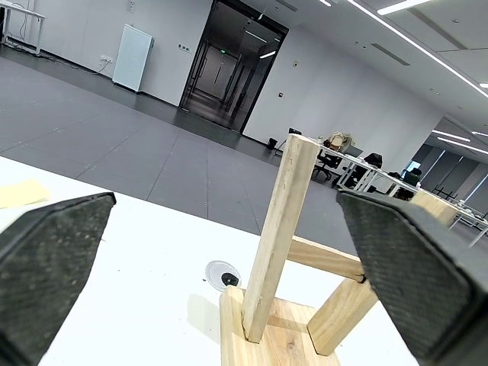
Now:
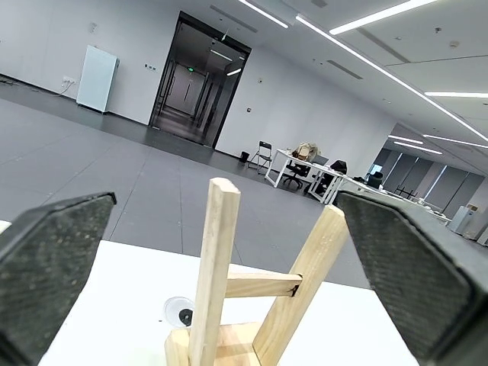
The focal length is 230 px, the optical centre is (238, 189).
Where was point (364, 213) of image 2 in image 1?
on the gripper
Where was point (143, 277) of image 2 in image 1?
[185, 239]
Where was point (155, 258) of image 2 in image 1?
[196, 222]
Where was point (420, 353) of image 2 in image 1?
on the gripper
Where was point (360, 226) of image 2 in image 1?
on the gripper
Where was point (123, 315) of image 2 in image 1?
[168, 270]
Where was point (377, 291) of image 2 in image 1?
on the gripper
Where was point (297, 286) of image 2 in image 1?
moved
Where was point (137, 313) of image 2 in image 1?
[181, 270]
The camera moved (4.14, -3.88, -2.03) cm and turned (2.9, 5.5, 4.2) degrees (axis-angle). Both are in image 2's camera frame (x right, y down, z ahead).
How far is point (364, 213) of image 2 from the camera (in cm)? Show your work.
In image 1: it moves with the camera, so can't triangulate
Estimated depth ~ 8.0 cm
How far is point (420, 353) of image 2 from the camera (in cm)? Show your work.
In image 1: it moves with the camera, so can't triangulate
Estimated depth ~ 5.7 cm
